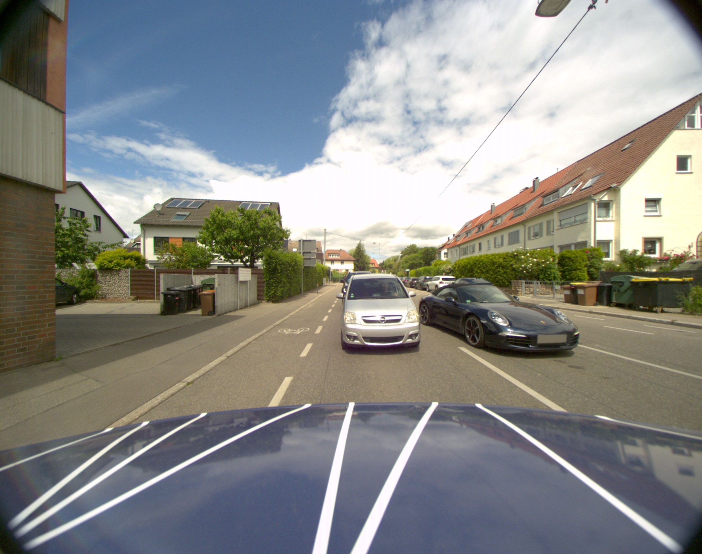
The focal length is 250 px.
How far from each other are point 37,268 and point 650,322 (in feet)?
52.5

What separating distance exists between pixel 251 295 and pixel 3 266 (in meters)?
9.02

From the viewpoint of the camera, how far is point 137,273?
14132 mm

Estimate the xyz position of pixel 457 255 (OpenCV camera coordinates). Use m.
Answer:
(21.16, -4.91, 49.69)

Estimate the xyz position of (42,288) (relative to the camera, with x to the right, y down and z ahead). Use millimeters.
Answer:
(-5279, 148, 4206)

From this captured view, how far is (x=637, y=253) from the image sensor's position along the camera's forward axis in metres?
17.1

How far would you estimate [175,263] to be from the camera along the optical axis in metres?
15.3

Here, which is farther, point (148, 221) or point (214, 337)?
point (148, 221)

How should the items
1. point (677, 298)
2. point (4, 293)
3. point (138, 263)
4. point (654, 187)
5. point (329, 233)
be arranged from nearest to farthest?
point (4, 293)
point (677, 298)
point (138, 263)
point (654, 187)
point (329, 233)

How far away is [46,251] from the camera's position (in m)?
4.25

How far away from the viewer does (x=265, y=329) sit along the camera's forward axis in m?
7.95

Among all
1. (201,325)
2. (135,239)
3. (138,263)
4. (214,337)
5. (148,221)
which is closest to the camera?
(214,337)

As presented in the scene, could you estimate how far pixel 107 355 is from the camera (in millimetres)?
5262

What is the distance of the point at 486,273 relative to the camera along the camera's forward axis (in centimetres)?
2095

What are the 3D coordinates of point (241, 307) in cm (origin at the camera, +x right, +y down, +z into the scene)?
(-523, 131, 1162)

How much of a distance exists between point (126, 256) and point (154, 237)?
453 inches

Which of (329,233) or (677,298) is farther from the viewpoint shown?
(329,233)

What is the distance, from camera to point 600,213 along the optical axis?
18334 mm

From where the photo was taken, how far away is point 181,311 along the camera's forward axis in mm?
10017

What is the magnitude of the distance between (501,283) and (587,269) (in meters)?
5.10

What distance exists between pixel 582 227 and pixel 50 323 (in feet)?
90.8

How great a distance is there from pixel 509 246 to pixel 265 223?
30181mm

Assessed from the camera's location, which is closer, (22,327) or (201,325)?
(22,327)
